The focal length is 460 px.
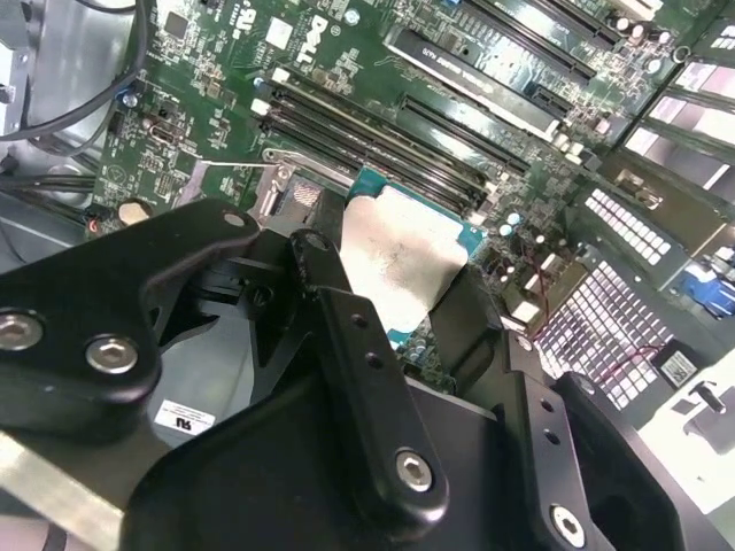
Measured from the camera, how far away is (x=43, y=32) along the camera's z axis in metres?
0.267

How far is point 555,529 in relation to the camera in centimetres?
6.5

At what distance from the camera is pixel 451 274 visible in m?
0.149

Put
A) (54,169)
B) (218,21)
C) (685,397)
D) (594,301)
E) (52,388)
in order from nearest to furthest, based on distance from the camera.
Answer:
(52,388), (685,397), (218,21), (594,301), (54,169)

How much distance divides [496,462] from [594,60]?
262 millimetres

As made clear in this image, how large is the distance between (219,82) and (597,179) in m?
0.219

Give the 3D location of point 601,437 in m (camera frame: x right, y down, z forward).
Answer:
(0.053, 0.037, 0.101)

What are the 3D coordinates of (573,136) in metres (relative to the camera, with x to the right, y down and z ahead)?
(0.131, -0.086, 0.284)

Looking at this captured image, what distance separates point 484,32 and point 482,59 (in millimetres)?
14

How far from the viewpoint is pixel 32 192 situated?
12.51 inches

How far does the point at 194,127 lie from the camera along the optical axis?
0.923 feet

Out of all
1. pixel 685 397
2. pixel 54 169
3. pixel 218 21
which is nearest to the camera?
pixel 685 397

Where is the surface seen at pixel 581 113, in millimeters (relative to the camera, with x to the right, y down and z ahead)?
(132, -98, 276)

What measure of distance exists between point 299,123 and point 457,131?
0.097m

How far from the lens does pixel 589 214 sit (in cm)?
28.3

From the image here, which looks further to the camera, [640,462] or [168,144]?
[168,144]

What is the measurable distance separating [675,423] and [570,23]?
0.212m

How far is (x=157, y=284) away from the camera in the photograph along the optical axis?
7.8 cm

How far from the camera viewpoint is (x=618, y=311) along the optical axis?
0.835 ft

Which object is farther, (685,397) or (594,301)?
(594,301)

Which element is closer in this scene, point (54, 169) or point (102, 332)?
point (102, 332)

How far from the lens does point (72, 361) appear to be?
5.7cm

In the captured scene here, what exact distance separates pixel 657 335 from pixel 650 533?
0.554 ft
